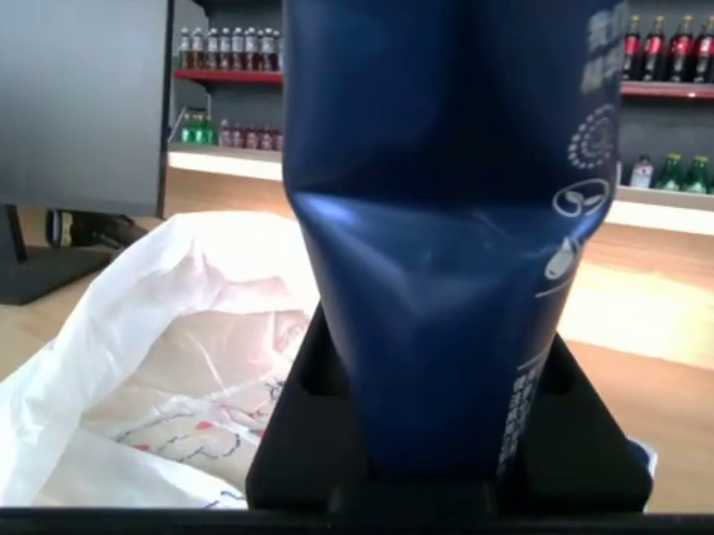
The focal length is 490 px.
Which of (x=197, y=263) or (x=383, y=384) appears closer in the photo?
(x=383, y=384)

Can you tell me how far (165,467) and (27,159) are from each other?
48.3cm

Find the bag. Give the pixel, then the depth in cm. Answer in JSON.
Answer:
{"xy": [149, 373], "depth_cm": 43.0}

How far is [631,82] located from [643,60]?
0.250ft

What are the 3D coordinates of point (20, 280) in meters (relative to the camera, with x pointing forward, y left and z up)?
(0.645, 0.425, -0.016)

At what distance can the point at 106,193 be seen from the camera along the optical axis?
0.62 m

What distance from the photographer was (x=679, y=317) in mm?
490

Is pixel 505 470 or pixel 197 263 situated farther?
pixel 197 263

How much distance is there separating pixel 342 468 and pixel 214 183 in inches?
25.73

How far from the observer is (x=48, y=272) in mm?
677

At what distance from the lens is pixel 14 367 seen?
0.46 meters

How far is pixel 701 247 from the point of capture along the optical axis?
1.510 ft

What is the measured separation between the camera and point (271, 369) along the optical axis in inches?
18.37

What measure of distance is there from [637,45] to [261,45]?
55.26 inches

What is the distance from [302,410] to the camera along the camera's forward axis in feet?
0.26

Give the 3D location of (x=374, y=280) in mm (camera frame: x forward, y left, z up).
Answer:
(54, -2, -1)

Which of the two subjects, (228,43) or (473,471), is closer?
(473,471)

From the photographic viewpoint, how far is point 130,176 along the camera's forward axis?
615 millimetres

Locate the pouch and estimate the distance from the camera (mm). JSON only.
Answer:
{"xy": [446, 223], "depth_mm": 52}
